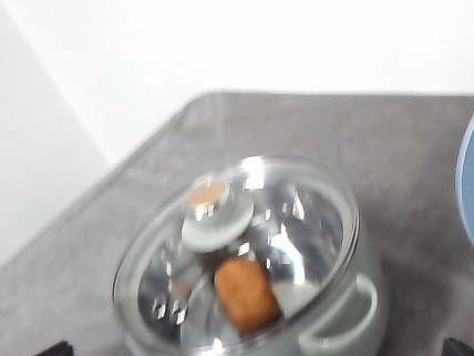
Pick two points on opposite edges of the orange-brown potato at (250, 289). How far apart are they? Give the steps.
Physical size ~ 4.8 cm
Edge pixels: (221, 304), (267, 282)
Size in pixels = sqrt((267 - 221)**2 + (304 - 282)**2) = 51 px
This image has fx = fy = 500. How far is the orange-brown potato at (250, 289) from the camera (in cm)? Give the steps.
Depth = focal length * physical size / size in pixels = 500 * 4.8 / 51 = 47.1 cm
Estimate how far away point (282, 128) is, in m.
0.858
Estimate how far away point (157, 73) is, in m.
1.168
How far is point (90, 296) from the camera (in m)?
0.717
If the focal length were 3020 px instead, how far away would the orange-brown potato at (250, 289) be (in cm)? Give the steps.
Depth = focal length * physical size / size in pixels = 3020 * 4.8 / 51 = 284.2 cm
